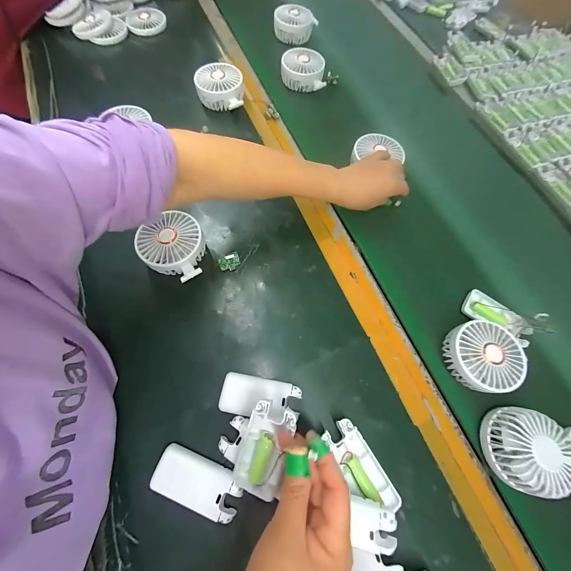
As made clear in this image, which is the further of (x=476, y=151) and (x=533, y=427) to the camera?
(x=476, y=151)

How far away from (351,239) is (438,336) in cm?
19.0

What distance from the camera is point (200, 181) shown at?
11.75 inches

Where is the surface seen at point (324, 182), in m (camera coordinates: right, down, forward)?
(0.053, -0.139, 0.358)

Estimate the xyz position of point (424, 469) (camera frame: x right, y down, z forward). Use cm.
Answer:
(15.7, 20.8, 29.9)

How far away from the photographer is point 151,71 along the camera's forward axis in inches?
23.98

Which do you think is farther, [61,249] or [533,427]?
[533,427]

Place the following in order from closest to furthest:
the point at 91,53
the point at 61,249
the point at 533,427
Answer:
the point at 61,249 → the point at 533,427 → the point at 91,53

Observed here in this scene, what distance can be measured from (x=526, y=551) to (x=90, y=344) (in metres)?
0.507

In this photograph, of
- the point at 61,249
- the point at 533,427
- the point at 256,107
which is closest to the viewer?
the point at 61,249

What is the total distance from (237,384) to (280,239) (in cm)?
21.8

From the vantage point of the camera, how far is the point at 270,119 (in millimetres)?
502

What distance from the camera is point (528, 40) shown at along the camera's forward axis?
633mm

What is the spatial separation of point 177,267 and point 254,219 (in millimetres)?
144

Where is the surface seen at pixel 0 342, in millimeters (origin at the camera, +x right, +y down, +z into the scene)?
(-210, 42, 195)

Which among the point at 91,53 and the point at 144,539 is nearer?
the point at 144,539

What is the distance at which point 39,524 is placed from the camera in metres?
0.197

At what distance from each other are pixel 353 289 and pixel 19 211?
0.350m

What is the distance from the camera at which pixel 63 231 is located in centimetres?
21.2

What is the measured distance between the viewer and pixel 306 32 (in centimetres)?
59.1

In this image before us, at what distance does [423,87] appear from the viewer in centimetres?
59.0

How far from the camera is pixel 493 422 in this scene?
0.318 meters

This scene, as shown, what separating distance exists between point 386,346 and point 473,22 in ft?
2.801
